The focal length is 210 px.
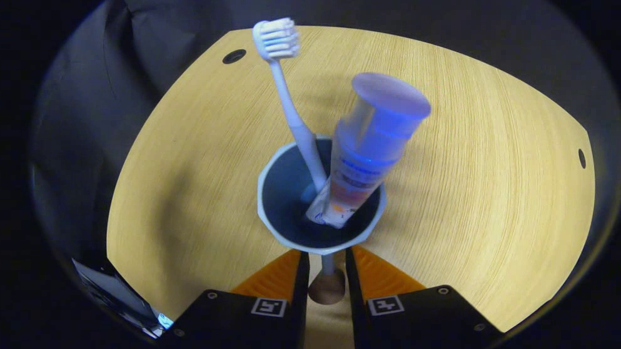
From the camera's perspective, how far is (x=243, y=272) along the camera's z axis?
212 mm

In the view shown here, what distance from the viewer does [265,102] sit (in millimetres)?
288

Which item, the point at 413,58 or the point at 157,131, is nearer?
the point at 413,58

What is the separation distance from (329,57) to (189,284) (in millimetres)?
482

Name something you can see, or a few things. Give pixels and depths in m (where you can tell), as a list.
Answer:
- faceted dark cup [283,195]
- wood-grain worktop [483,180]: 0.193 m
- white toothbrush [289,99]

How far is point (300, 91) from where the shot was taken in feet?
0.929

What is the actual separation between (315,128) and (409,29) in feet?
0.983

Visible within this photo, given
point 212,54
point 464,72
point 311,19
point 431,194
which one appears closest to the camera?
point 431,194

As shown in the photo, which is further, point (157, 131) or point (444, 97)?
point (157, 131)

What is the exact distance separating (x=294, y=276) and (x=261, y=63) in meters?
0.388

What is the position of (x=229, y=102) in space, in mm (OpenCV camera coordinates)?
(-140, -136, 303)

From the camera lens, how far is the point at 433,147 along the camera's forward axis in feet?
0.723

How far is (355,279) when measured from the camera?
0.098m

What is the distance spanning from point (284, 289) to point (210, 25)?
2.213 ft

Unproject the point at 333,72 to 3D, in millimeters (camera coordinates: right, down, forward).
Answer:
(35, -186, 284)

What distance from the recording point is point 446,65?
250 mm

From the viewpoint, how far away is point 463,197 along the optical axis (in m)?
0.194

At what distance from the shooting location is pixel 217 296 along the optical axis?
0.069 meters
